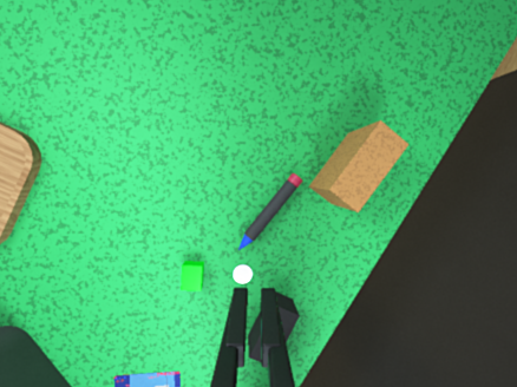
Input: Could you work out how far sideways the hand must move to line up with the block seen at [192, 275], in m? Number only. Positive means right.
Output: -0.080
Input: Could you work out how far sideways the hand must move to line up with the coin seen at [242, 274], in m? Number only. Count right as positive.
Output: -0.019
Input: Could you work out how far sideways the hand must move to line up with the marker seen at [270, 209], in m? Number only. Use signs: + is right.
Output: +0.019
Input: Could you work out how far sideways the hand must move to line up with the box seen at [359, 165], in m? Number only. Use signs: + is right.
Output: +0.108
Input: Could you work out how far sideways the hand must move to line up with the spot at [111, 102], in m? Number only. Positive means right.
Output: -0.175
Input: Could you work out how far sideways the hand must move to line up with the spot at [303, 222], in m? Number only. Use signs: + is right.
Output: +0.065
